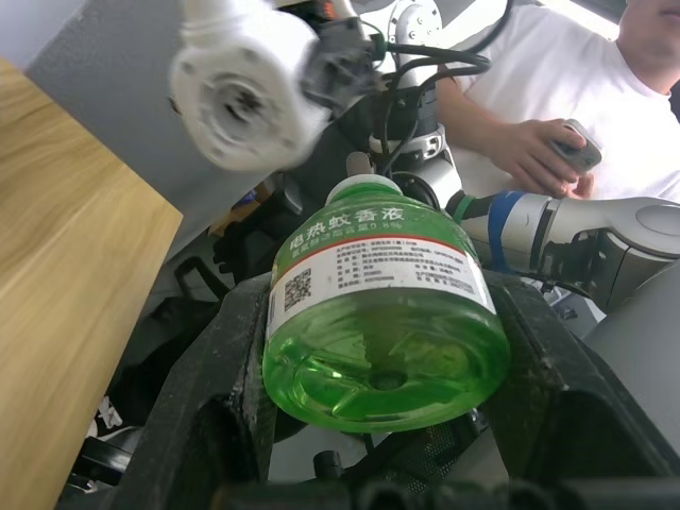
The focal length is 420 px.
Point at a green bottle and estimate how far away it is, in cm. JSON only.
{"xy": [386, 339], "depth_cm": 6.4}
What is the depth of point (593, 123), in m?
0.788
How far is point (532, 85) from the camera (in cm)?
80.2
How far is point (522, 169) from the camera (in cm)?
69.2
